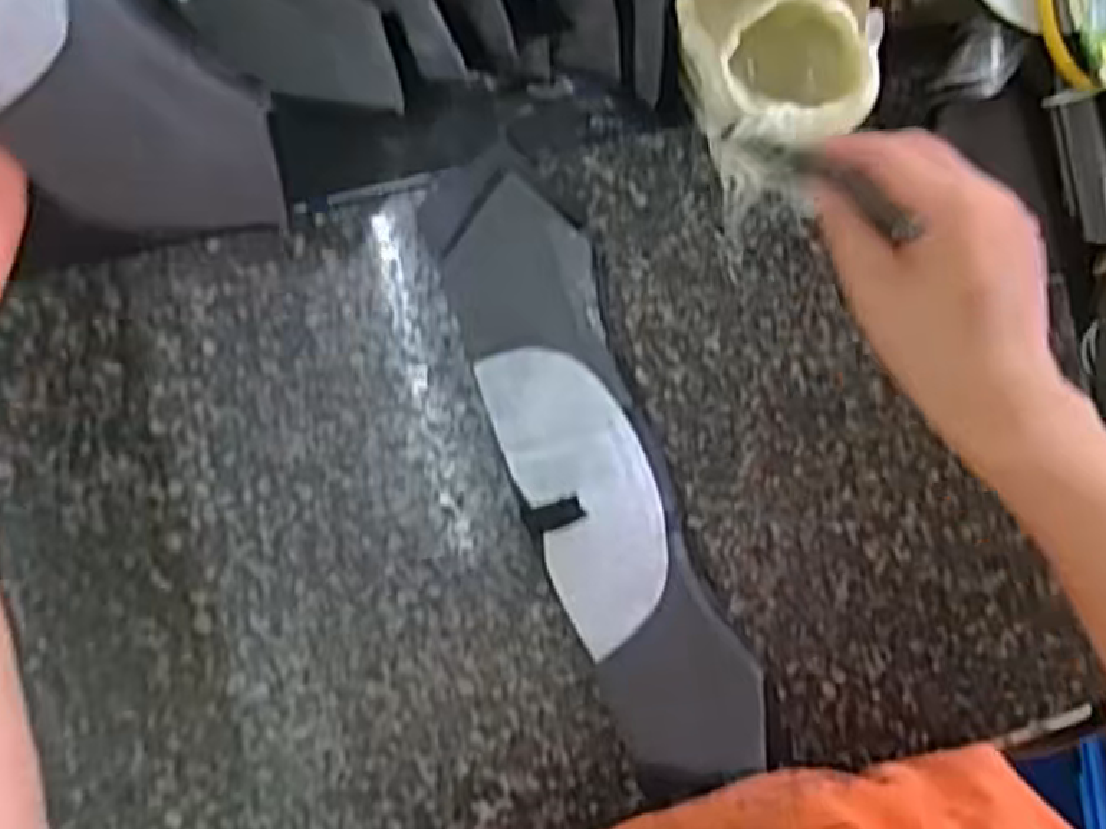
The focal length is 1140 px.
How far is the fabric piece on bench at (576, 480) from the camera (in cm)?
54.8
